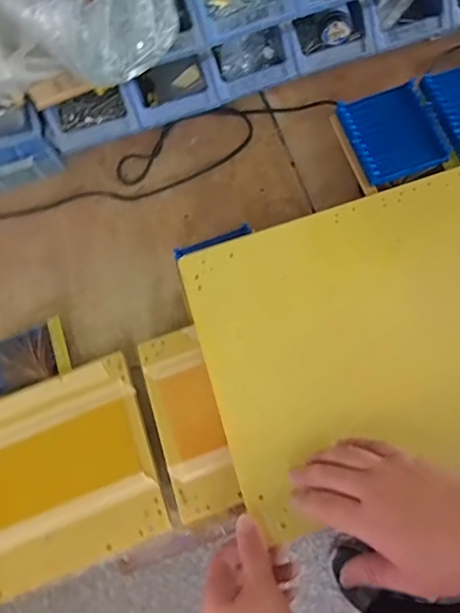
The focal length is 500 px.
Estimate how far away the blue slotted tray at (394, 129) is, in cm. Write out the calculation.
Edges: (375, 94), (416, 177)
True span ≈ 11.5 cm
Span in the image = √((416 - 375)² + (177 - 94)²) = 93 px
Distance = focal length × true span / span in the image = 500 × 11.5 / 93 = 61.8 cm
